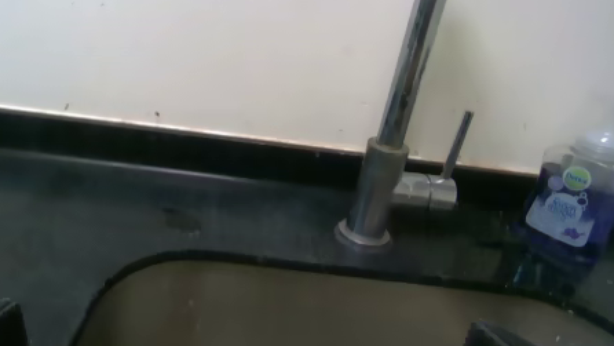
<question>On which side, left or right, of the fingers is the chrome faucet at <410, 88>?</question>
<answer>Right.</answer>
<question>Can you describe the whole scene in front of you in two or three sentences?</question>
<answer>A metal faucet with a side lever stands on a dark, glossy countertop behind a sink basin. To the right is a clear bottle of purple liquid with a label, and a pale wall fills the background. Dark tips, probably parts of my gripper, show at the bottom edge.</answer>
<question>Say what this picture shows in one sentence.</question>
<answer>It shows a sink set into a dark countertop, with a metal faucet and a bottle of purple liquid beside it.</answer>
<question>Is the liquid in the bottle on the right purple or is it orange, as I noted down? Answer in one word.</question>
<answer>Purple</answer>
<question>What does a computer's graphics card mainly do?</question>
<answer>It processes and renders images so they can be shown on a display.</answer>
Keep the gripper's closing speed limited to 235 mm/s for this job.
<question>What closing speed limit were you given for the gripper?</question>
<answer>The gripper's closing speed limit is 235 mm/s.</answer>
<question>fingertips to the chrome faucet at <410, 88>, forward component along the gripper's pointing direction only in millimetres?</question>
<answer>Approx. 292 mm.</answer>
